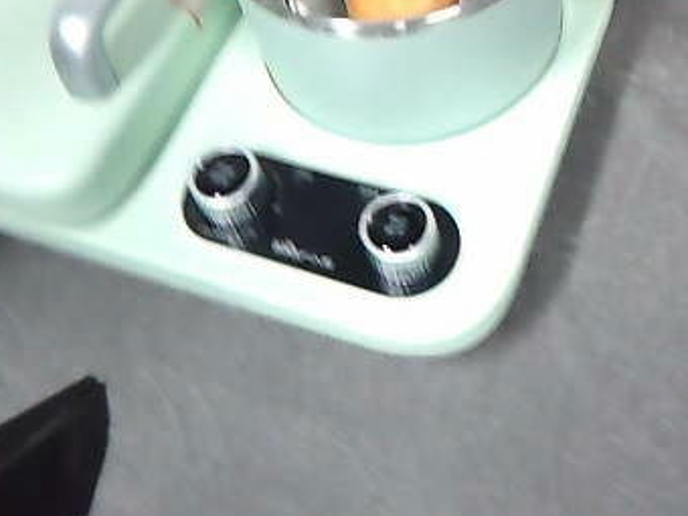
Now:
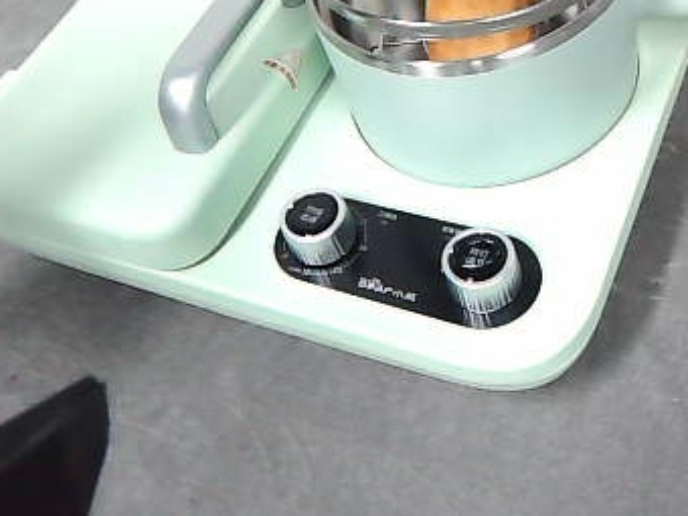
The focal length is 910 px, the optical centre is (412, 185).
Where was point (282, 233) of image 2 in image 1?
[190, 192]
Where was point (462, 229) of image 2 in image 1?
[380, 193]
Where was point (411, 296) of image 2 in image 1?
[328, 262]
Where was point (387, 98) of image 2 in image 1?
[304, 54]
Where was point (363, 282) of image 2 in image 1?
[276, 246]
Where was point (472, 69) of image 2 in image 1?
[395, 32]
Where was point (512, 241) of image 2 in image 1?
[432, 208]
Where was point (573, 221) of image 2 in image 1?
[495, 186]
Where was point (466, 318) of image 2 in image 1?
[384, 286]
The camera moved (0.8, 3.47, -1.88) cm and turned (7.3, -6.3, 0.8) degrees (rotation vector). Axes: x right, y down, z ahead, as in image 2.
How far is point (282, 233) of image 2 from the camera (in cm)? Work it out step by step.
Match in image 1: (190, 192)
Lens distortion: small
Without the rotation = (190, 192) rotated by (-7.3, 6.3, -0.8) degrees = (293, 310)
Disparity in y = 310 - 233 = 77 px
Pixels from centre = 310 - 185 = 125 px
Depth = (focal length × move down - pixels from centre × move ahead) / disparity = (910 × 3.47 - 125 × (-1.88)) / 77 = (3157.7 - (-235)) / 77 = 3392.7 / 77 = 44.1 cm
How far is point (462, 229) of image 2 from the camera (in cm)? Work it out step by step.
Match in image 1: (380, 193)
Lens distortion: small
Without the rotation = (380, 193) rotated by (-7.3, 6.3, -0.8) degrees = (481, 310)
Disparity in y = 310 - 229 = 81 px
Pixels from centre = 310 - 185 = 125 px
Depth = (focal length × move down - pixels from centre × move ahead) / disparity = (910 × 3.47 - 125 × (-1.88)) / 81 = (3157.7 - (-235)) / 81 = 3392.7 / 81 = 41.9 cm
